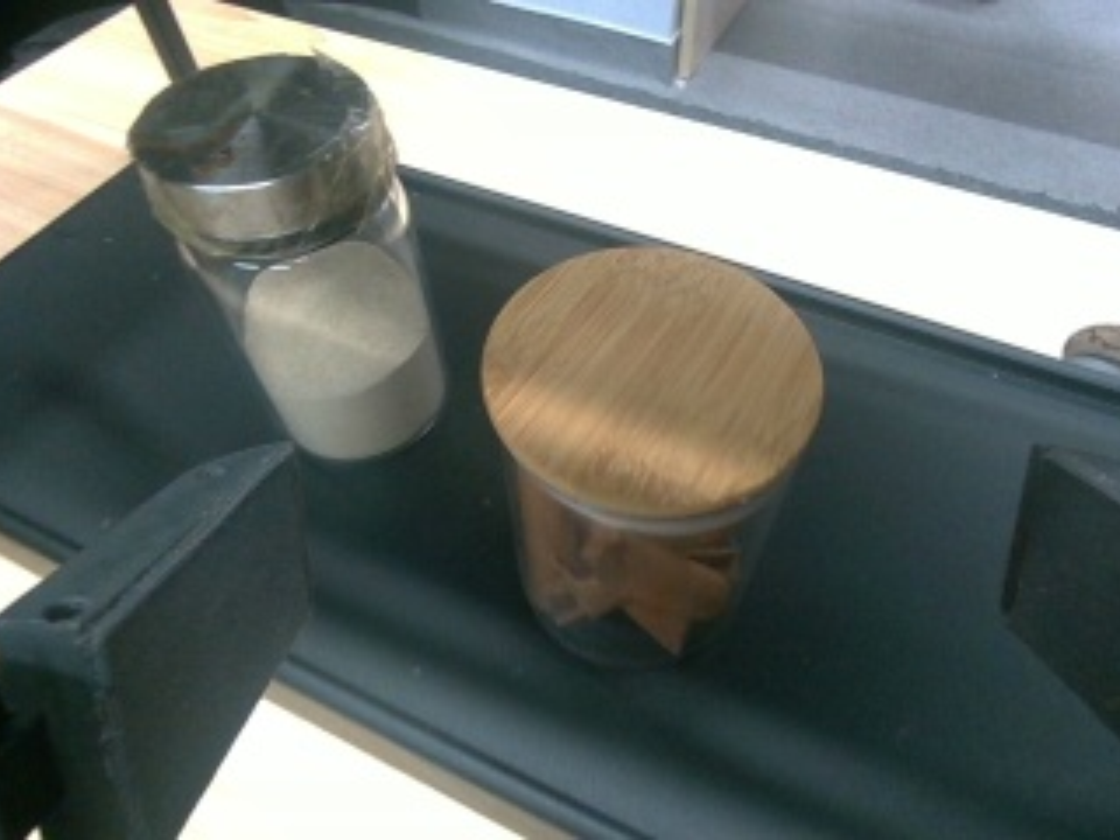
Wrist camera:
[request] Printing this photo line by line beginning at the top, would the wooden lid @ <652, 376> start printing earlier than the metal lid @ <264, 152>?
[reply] no
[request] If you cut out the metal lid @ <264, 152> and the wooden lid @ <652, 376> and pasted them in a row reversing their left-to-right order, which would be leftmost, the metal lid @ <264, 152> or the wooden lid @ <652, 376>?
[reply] the wooden lid
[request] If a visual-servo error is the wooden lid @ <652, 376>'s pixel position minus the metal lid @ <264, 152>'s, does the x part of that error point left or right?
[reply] right
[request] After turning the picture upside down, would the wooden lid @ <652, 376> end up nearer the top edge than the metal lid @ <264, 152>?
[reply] yes
